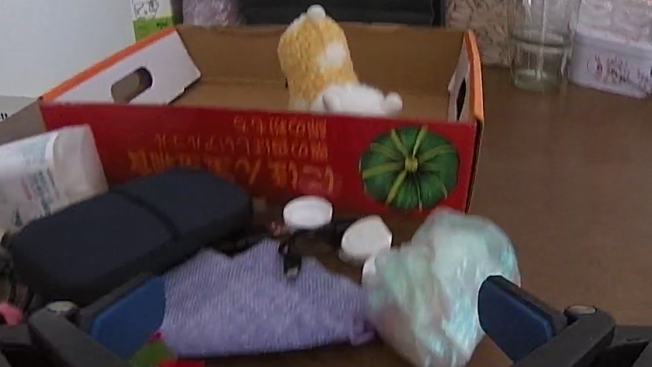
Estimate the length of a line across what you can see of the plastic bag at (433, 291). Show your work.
Actual span ≈ 6.7 cm
Edges: (391, 346), (488, 220)
Apparent span = √((488 - 391)² + (346 - 220)²) = 159 px
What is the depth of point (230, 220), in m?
0.268
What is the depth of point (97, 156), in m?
0.320
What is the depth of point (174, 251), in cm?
23.3
